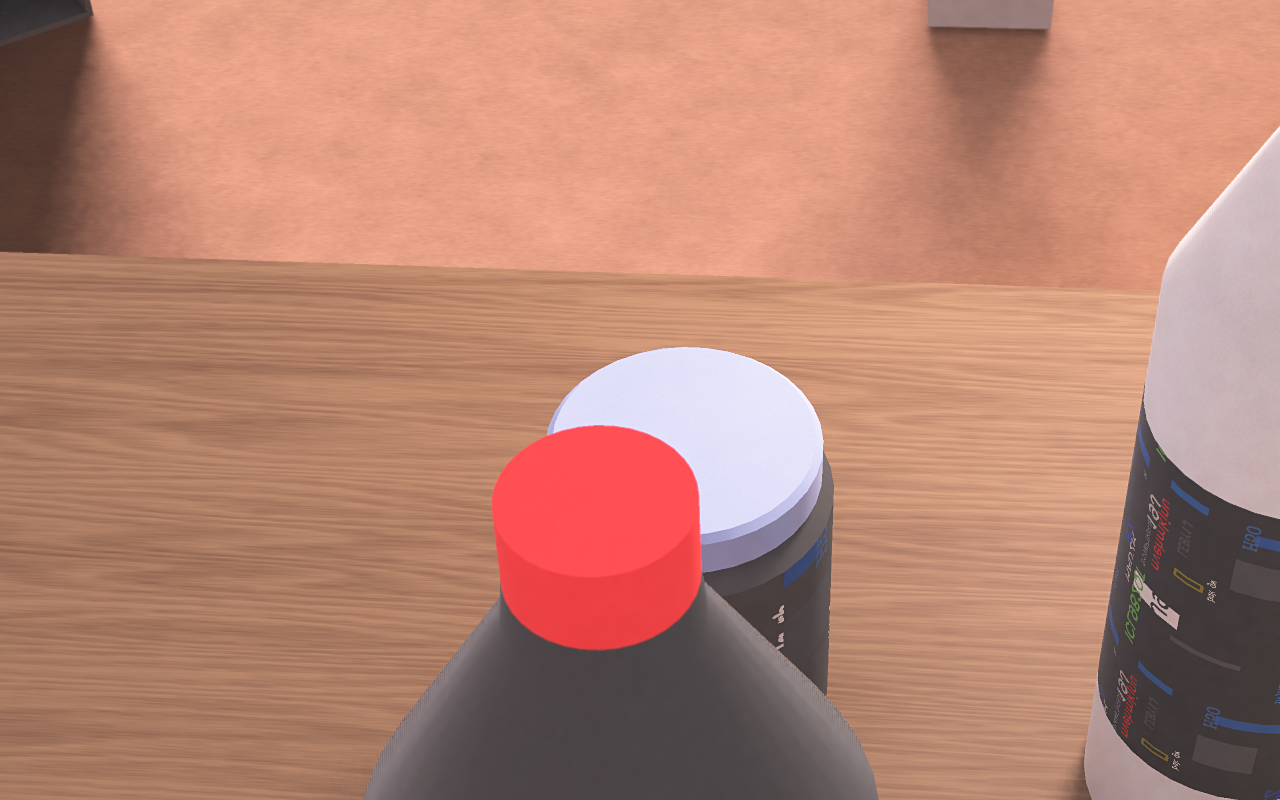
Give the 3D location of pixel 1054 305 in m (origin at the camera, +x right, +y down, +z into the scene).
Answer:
(0.149, -0.034, 0.813)

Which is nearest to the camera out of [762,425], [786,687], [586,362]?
[786,687]

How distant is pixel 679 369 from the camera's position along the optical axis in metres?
0.637

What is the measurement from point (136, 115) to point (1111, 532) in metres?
1.696

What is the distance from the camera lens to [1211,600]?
0.563 metres

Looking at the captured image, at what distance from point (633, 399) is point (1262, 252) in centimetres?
19.0

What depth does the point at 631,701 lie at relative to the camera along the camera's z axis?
1.095 feet

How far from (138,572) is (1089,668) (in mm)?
305

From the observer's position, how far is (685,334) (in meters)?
0.809

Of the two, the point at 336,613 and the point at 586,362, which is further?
the point at 586,362

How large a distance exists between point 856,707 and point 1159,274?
1422 mm

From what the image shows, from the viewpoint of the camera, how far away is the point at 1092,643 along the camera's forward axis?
701 millimetres

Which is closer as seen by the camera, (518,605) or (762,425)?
(518,605)

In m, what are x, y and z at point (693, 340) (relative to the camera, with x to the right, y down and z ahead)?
(0.019, -0.021, 0.807)

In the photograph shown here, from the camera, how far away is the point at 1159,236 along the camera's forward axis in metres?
2.073

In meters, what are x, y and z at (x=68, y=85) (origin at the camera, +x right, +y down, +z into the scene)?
(-0.581, -0.320, 2.304)

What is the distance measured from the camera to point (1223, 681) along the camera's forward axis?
1.901 feet

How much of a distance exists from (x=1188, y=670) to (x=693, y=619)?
0.285 meters

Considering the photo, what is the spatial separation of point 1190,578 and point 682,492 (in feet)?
0.893

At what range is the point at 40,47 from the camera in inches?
92.68

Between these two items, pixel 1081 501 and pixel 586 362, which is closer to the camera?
pixel 1081 501

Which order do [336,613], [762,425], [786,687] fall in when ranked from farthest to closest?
[336,613], [762,425], [786,687]

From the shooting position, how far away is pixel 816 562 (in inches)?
24.48
